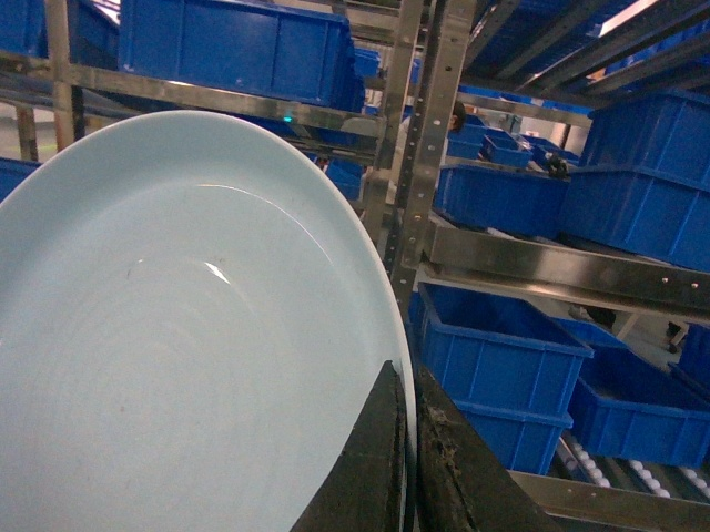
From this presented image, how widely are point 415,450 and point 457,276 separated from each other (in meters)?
0.812

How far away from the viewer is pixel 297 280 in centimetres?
12.0

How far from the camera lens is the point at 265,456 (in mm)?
111

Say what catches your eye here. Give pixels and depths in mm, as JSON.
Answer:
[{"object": "blue tray", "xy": [488, 371], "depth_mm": 994}]

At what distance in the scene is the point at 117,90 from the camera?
896 mm

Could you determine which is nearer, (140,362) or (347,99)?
(140,362)

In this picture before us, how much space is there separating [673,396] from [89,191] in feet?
5.237

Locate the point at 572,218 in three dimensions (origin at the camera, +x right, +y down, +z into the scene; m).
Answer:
(0.544, -0.147, 1.137)

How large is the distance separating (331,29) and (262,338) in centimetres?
94.9

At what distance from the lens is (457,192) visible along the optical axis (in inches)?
53.25

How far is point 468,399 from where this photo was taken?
1022mm

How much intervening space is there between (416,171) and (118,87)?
62.6cm

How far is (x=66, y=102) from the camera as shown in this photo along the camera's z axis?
2.975 ft

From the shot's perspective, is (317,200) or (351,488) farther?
(317,200)

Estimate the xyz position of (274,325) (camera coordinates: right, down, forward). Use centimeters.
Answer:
(-2.4, 1.4, 12.2)

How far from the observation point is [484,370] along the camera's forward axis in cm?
99.4

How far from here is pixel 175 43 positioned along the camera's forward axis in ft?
3.017

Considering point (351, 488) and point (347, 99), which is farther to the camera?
point (347, 99)
